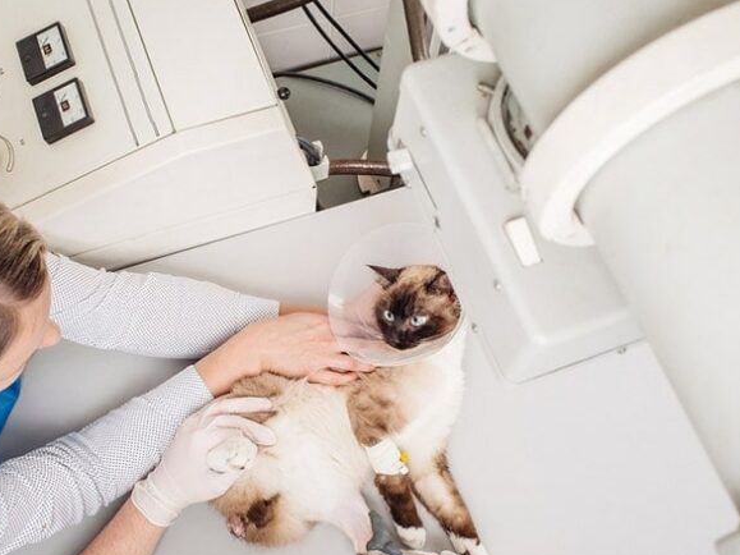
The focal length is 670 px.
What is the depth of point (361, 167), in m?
1.208
